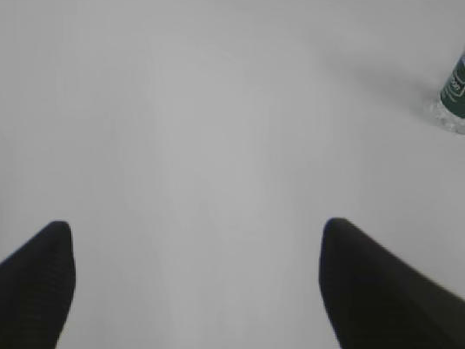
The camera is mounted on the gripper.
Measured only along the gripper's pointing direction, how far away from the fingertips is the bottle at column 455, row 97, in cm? 33 cm
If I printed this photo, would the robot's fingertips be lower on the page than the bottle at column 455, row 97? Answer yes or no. Yes
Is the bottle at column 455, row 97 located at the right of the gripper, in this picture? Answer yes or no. Yes
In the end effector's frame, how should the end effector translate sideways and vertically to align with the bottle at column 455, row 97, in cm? Right: 27 cm / down: 6 cm
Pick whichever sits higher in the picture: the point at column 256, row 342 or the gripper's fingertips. The gripper's fingertips
